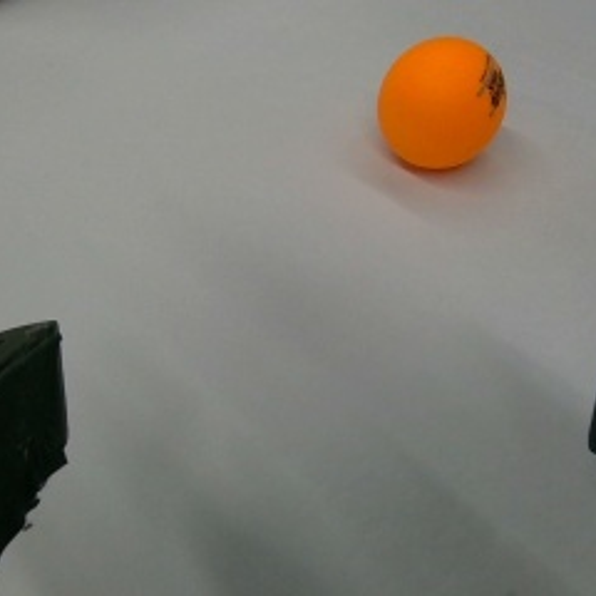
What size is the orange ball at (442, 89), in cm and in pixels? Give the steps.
Physical size ≈ 3.9 cm
Edge pixels: (442, 38), (442, 167)
Size in pixels = 167 - 38 = 129 px
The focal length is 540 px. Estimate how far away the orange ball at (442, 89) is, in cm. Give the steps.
Distance from the camera = focal length * physical size / size in pixels = 540 * 3.9 / 129 = 16.3 cm
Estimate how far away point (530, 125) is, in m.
0.194
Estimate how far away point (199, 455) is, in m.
0.131
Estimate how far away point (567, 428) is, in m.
0.129
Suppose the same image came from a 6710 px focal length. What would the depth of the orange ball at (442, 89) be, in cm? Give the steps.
Distance from the camera = focal length * physical size / size in pixels = 6710 * 3.9 / 129 = 202.9 cm
